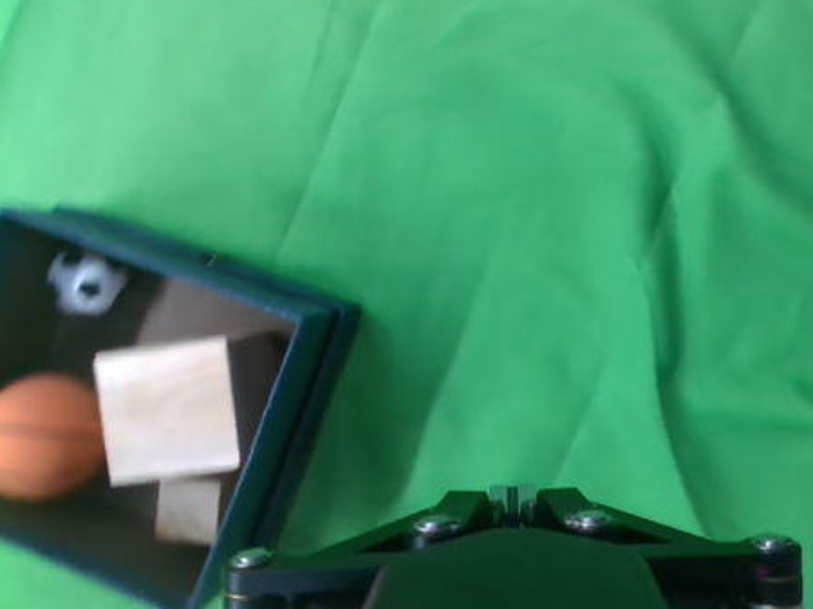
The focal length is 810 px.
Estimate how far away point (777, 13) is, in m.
0.415
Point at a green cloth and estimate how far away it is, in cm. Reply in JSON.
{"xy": [689, 194], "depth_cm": 41.7}
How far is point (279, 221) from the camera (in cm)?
42.9
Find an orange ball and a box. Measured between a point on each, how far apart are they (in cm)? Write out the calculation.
Orange ball: at (38, 438), depth ≈ 37.5 cm
Box: at (18, 317), depth ≈ 39.6 cm
Difference across the image ≈ 5.9 cm
Depth difference = 39.6 − 37.5 = 2.1 cm
Straight-line distance = √(difference across the image² + depth difference²) = √(5.9² + 2.1²) = 6.3 cm
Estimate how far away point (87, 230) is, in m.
0.371
